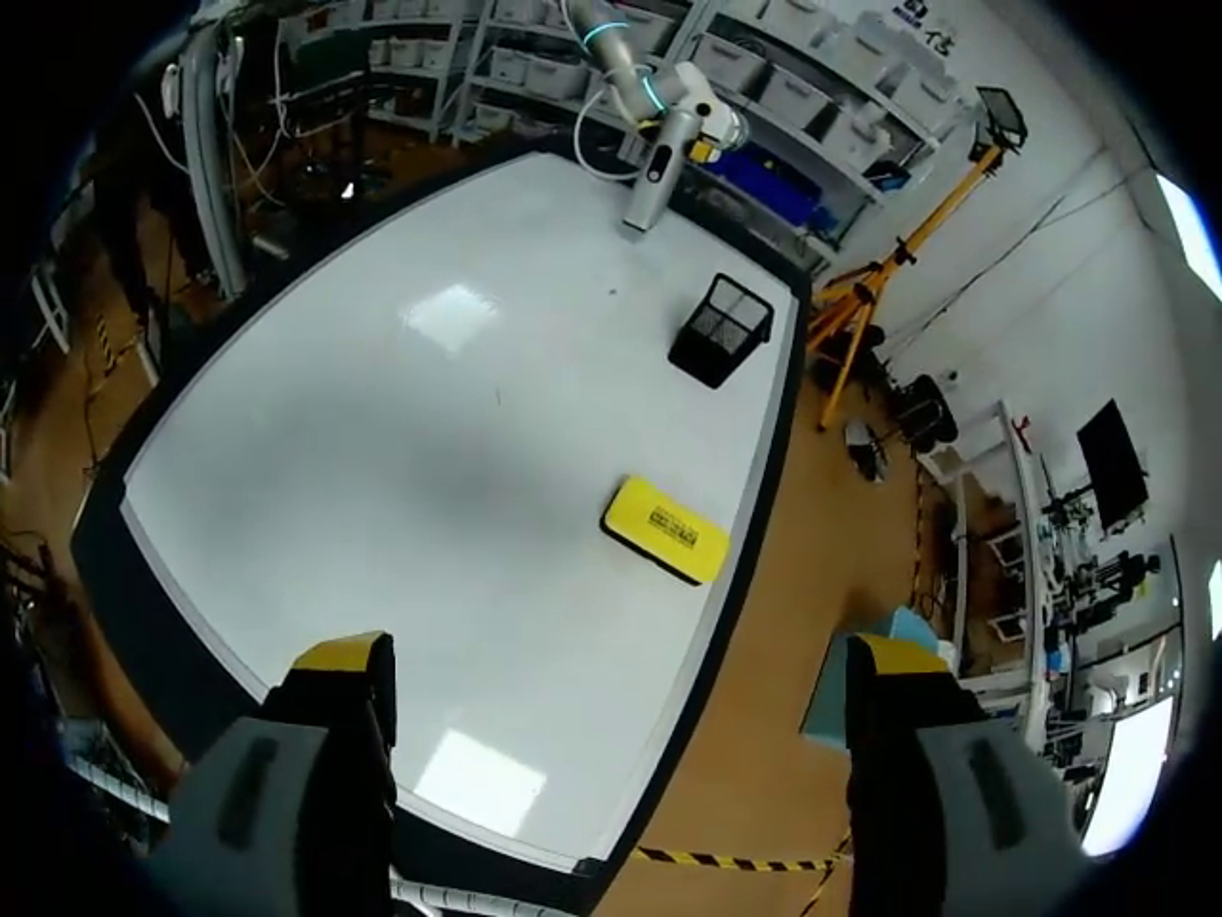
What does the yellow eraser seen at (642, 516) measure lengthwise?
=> 0.11 meters
